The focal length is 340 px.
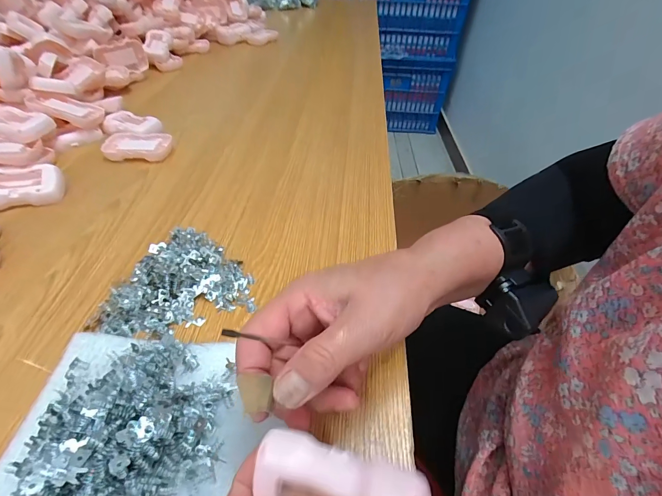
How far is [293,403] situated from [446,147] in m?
2.35

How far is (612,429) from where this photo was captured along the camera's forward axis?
0.615 ft

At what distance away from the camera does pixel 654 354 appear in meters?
0.18

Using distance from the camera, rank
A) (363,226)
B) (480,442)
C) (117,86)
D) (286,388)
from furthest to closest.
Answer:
(117,86), (363,226), (480,442), (286,388)

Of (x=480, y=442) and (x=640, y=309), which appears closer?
(x=640, y=309)

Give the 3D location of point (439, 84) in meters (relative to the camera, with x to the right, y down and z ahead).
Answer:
(0.613, -0.923, 1.915)

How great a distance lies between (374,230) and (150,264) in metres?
0.24

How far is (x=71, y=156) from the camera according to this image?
498 millimetres

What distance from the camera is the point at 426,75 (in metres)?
1.85

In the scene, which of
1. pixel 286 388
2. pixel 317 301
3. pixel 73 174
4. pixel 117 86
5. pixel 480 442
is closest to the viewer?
pixel 286 388

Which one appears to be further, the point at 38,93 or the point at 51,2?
the point at 51,2

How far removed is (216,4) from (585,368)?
1.08 meters

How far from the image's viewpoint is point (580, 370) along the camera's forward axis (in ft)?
0.74

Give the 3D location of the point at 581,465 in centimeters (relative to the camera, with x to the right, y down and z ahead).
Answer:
(14.5, 12.6, 19.7)

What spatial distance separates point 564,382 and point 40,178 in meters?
0.57

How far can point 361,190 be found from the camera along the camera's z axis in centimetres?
46.2

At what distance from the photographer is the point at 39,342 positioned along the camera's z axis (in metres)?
0.28

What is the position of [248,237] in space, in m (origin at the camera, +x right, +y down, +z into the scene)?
(-0.094, -0.012, 0.388)

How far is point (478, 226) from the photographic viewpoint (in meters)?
0.26

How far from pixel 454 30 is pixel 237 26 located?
1.26m

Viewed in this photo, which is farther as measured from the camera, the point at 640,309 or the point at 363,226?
the point at 363,226

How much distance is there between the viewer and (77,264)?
1.140ft

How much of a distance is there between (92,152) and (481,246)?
1.803 feet
